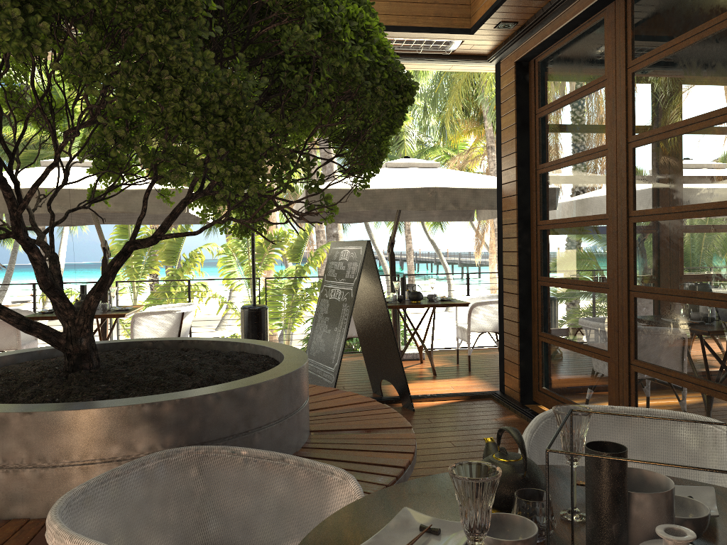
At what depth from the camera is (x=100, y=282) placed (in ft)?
8.27

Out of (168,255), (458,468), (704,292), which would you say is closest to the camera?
(458,468)

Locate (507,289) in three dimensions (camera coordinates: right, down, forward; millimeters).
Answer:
(1240, 248, 5429)

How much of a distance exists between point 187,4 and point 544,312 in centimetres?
412

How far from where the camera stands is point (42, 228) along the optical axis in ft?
109

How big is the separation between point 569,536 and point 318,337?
4.17m

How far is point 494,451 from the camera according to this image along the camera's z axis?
1.44 meters

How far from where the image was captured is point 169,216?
258cm

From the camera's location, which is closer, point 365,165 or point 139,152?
point 139,152

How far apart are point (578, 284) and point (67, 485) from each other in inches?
140

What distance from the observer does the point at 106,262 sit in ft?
23.8

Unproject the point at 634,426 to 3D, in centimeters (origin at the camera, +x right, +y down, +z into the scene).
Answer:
(88, 54, 205)

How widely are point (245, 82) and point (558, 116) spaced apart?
142 inches

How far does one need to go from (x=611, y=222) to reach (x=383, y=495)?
3073 millimetres

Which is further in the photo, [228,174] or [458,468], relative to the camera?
[228,174]

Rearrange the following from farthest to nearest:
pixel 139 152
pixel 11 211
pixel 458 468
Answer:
pixel 11 211, pixel 139 152, pixel 458 468

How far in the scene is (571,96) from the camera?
178 inches

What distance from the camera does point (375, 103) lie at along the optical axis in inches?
84.4

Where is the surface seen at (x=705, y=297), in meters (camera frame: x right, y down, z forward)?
(1.73, 0.19, 3.18)

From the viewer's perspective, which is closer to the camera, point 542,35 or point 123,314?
point 542,35

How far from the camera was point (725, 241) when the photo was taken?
10.0 ft

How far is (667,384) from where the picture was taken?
3516 millimetres

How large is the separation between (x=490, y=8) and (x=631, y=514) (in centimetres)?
405
